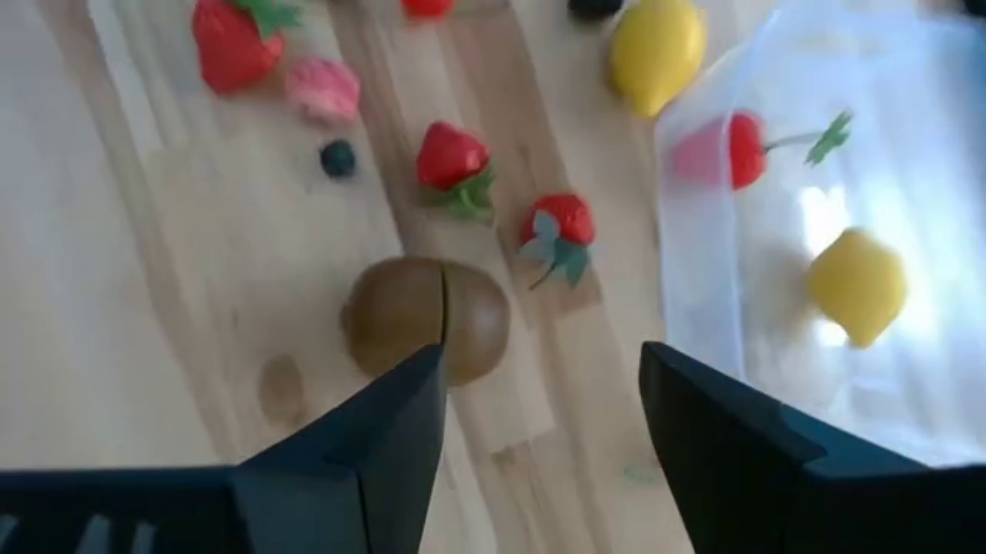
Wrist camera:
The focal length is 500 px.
Along the gripper's pointing direction, would the brown kiwi at (424, 322) lie beyond a 1 inch advance? (yes/no)

Yes

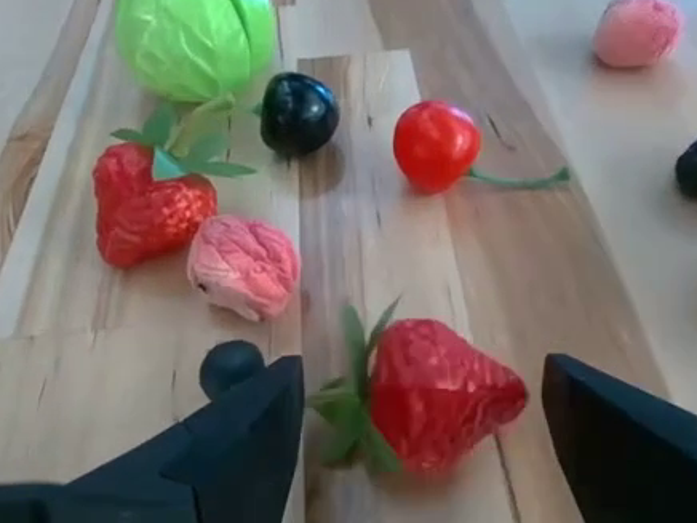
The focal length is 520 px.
Along the gripper's pointing direction, would the green vegetable at (192, 43) lie beyond a 5 inches advance? (yes/no)

No

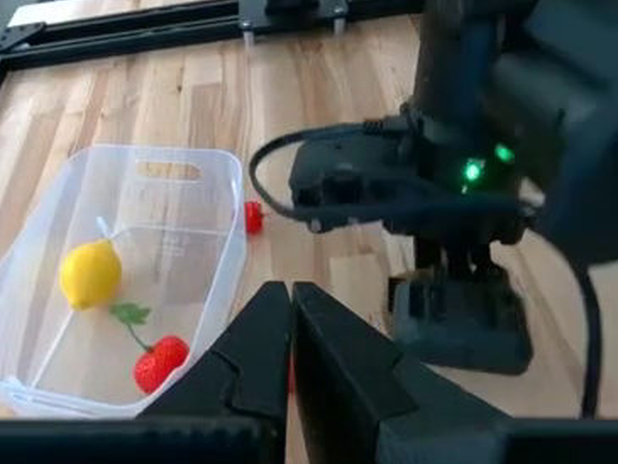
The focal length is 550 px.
Along the gripper's pointing direction, would the lemon at (92, 273) lie beyond a 20 inches advance? (yes/no)

No

